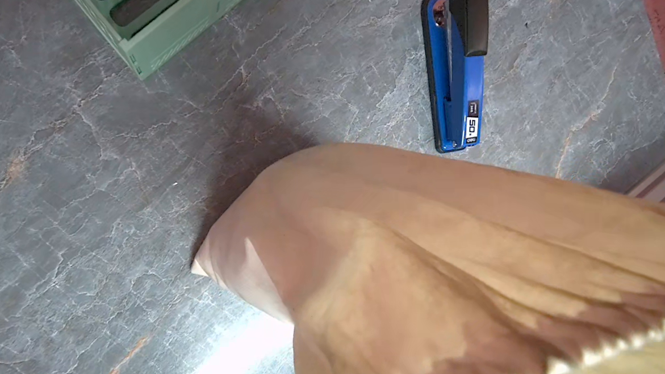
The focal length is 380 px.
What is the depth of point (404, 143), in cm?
40.4
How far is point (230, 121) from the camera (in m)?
0.35
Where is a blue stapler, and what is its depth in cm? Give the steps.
Location: (454, 11)
Opposite edges: (427, 67), (483, 65)
Size in the image = sqrt((483 - 427)^2 + (67 - 65)^2) = 56 px
Real size: about 5.5 cm
Depth = focal length * real size / size in the image = 380 * 5.5 / 56 = 37.3 cm
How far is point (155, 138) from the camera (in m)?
0.33
